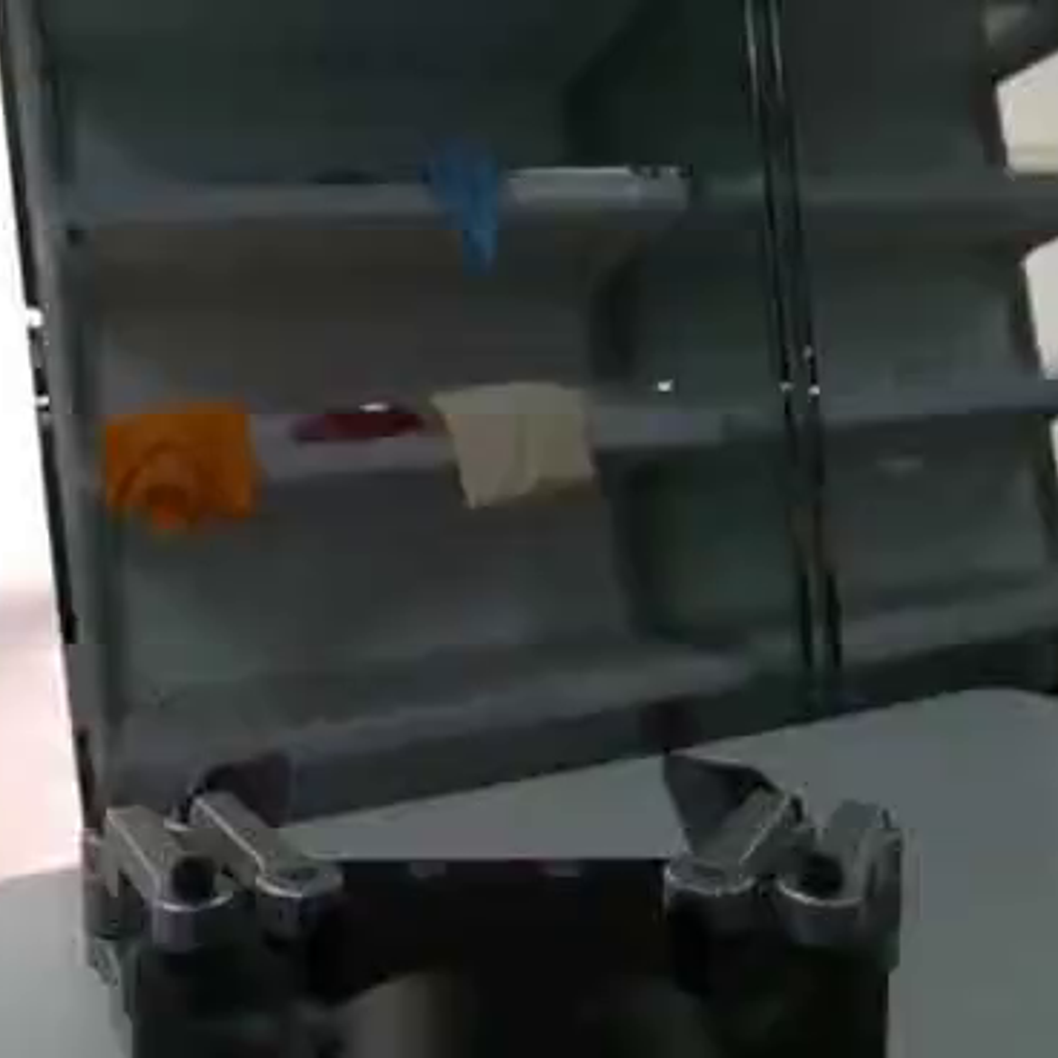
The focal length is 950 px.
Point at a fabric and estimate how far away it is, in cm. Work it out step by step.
Location: (516, 424)
Edge pixels: (507, 383), (529, 496)
Apparent size = sqrt((529 - 507)^2 + (496 - 383)^2) = 115 px
Actual size: about 15.5 cm
Distance = focal length * actual size / apparent size = 950 * 15.5 / 115 = 128.0 cm
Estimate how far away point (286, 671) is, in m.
1.554
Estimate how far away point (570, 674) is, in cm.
138.0
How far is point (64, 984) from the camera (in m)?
0.464
